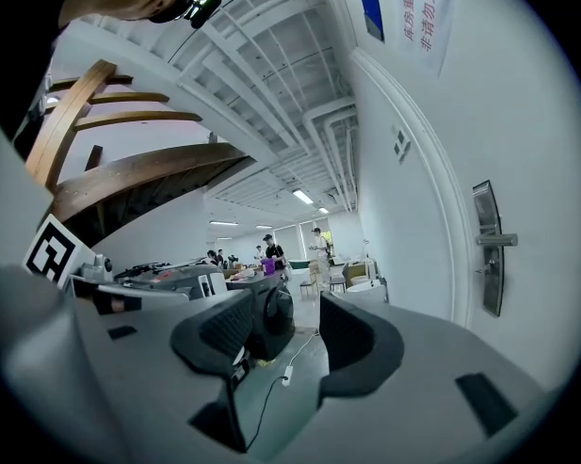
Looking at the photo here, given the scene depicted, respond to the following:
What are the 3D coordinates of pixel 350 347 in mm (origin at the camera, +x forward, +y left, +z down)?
(69, -36, 69)

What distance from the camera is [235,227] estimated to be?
4.035m

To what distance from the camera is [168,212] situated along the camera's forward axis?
1.738m

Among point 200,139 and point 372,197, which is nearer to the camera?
point 372,197

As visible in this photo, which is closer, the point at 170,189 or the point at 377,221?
the point at 170,189

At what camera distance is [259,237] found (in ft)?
14.331

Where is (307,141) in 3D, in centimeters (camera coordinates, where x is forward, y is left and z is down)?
(168.5, -23.1, -120.0)

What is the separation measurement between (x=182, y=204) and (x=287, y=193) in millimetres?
2243

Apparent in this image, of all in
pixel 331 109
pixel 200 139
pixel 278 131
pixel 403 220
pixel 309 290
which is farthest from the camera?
pixel 309 290

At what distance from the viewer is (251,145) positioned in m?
1.489

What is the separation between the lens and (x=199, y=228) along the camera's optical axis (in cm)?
224.1

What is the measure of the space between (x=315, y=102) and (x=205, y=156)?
1.284 meters

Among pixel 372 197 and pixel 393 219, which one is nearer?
pixel 393 219

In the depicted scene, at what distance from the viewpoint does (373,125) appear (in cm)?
81.3

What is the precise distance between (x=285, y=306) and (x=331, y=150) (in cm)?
197.9

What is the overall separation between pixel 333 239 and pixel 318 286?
175.6 cm

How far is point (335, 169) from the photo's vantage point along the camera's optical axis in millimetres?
2289

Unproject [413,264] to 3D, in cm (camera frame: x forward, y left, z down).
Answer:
(79.9, -84.3, 23.1)

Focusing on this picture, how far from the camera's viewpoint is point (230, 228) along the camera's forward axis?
157.98 inches

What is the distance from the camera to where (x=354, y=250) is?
4495 millimetres

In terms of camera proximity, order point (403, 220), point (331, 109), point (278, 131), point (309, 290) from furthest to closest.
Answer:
1. point (309, 290)
2. point (278, 131)
3. point (331, 109)
4. point (403, 220)

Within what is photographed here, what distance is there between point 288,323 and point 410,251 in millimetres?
1369

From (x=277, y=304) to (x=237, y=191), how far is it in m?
2.493
